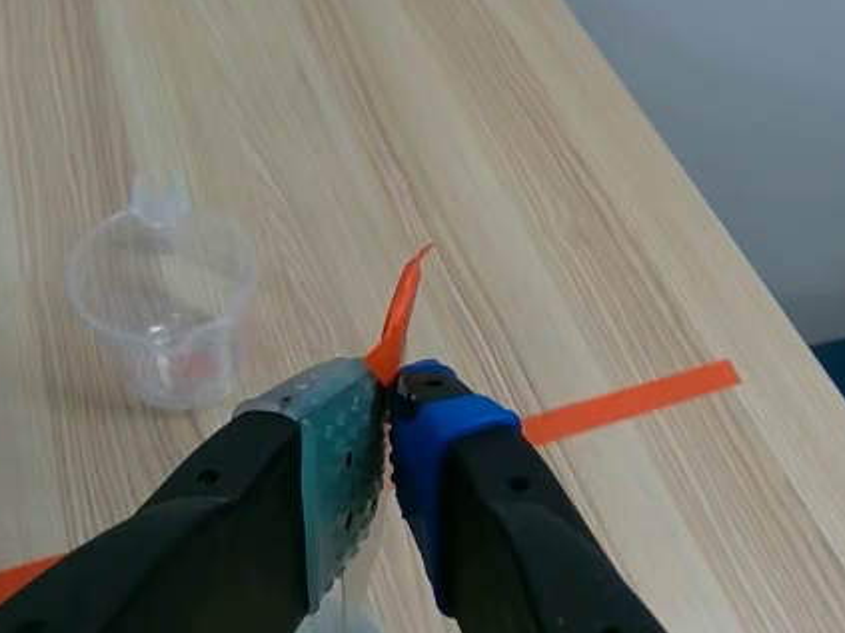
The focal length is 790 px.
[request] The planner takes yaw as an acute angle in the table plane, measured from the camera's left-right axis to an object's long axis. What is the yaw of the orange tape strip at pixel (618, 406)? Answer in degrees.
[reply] 20
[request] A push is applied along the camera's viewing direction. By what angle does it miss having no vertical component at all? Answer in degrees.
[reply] 55
